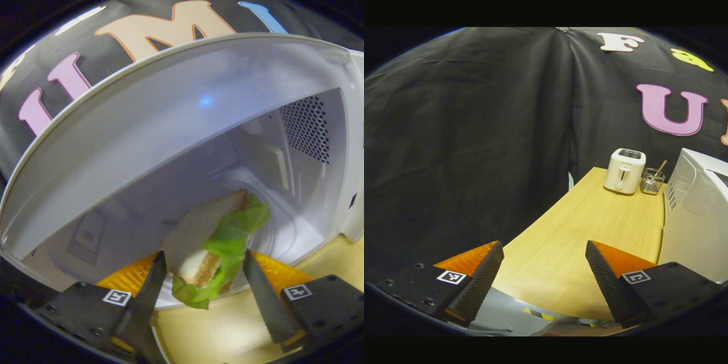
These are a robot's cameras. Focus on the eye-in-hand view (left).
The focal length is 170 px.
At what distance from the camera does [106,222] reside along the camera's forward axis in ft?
0.970

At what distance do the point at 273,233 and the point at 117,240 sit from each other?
0.874 ft

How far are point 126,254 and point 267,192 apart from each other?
0.878ft

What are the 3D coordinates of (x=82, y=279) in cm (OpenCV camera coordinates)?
(-13.4, 13.8, 14.0)

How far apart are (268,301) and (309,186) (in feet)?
0.412

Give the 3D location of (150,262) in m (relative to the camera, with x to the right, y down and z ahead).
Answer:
(-0.029, 0.076, 0.119)

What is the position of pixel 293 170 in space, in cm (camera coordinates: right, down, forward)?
(11.4, -1.4, 13.8)

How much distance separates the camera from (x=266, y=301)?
0.060 m

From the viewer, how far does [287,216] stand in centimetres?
17.4

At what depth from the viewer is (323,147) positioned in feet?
0.263

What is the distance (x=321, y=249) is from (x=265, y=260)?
139 mm

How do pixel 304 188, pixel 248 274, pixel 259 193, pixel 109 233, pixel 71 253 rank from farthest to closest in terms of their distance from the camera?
pixel 109 233, pixel 259 193, pixel 71 253, pixel 304 188, pixel 248 274

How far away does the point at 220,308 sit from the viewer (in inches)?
6.09

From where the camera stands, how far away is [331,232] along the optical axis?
11.8 cm

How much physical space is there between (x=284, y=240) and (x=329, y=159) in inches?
4.97

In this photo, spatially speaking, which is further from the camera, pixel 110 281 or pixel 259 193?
pixel 259 193

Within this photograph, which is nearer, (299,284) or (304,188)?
(299,284)

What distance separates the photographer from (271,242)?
16.3 centimetres

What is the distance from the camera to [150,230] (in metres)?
0.291

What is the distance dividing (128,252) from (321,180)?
0.307m

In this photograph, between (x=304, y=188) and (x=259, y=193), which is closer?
(x=304, y=188)

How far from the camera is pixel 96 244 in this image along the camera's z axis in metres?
0.228

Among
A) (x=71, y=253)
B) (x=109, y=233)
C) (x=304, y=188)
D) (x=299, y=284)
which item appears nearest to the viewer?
(x=299, y=284)
